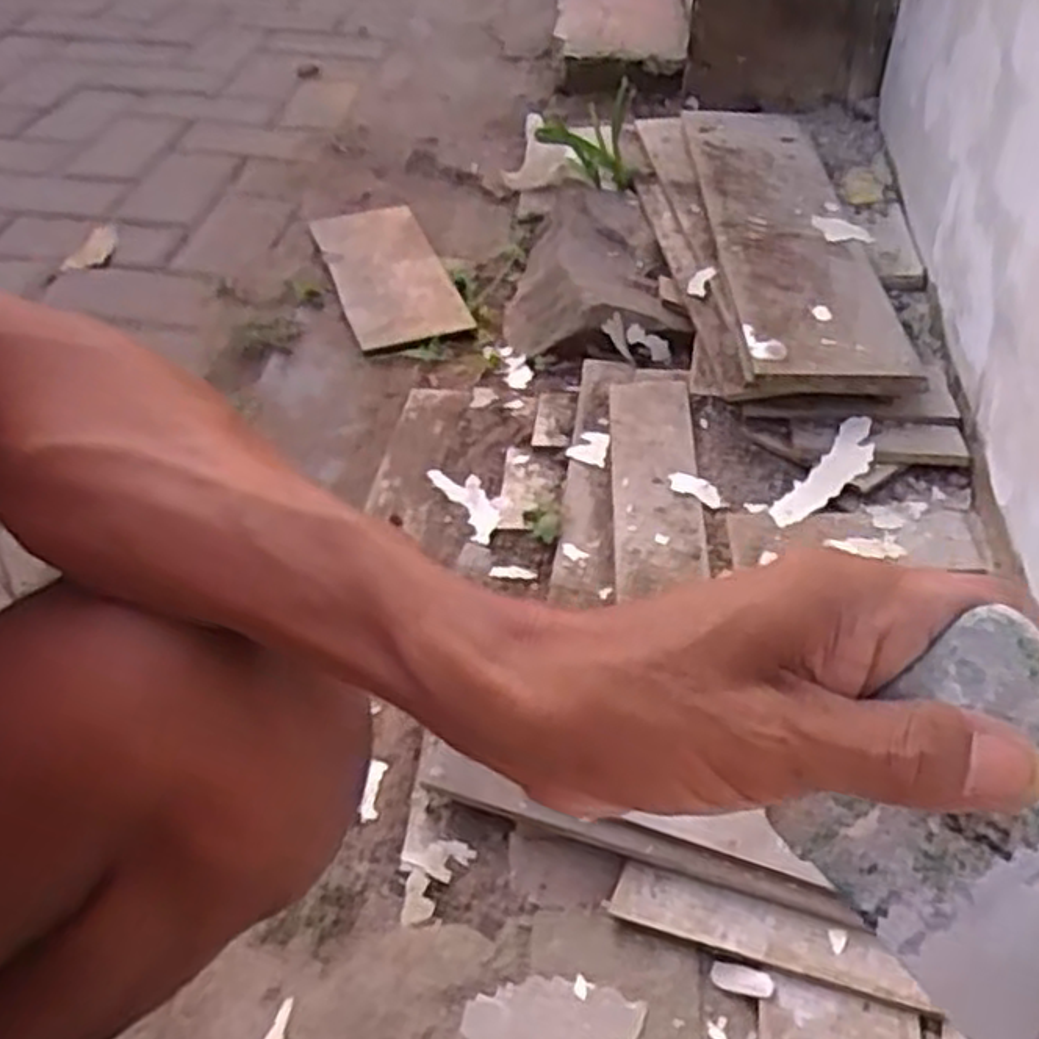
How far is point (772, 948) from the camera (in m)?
0.605
